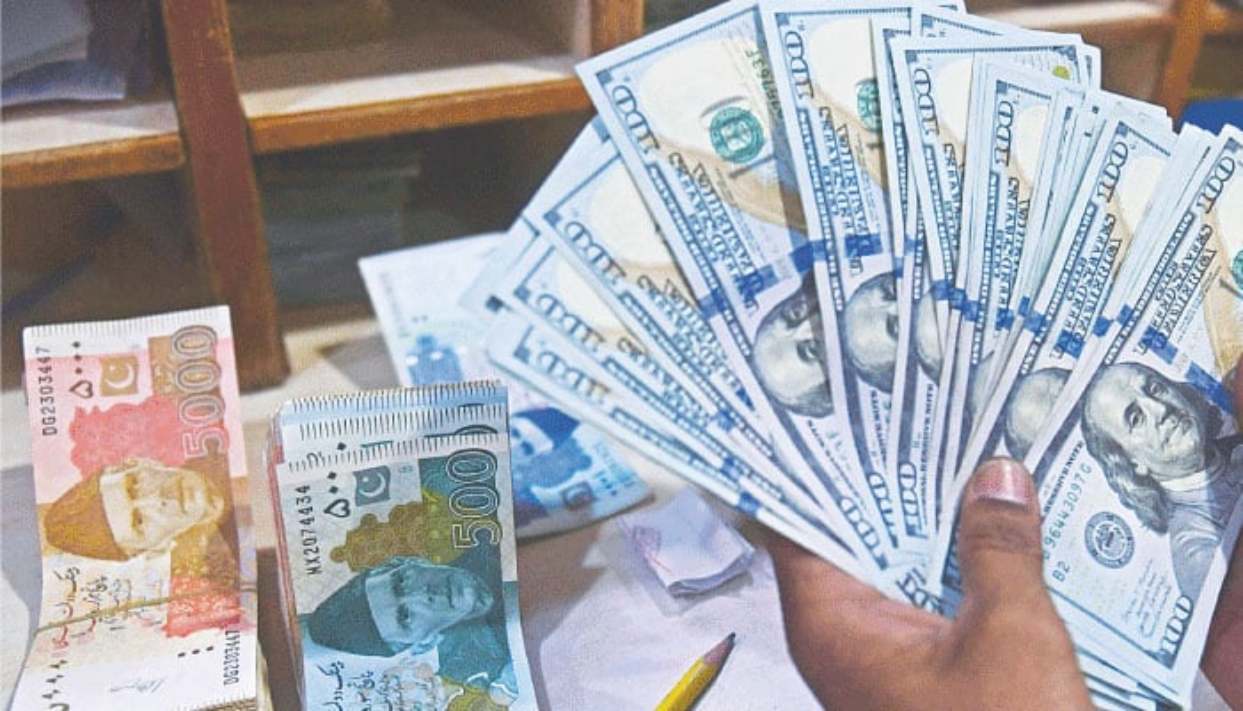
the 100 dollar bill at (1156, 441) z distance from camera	18.4 inches
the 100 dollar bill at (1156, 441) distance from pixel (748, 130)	5.5 inches
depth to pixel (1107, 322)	18.4 inches
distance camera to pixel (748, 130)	19.4 inches
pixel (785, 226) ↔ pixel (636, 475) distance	3.7 inches
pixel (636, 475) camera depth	21.1 inches
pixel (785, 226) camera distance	19.5 inches
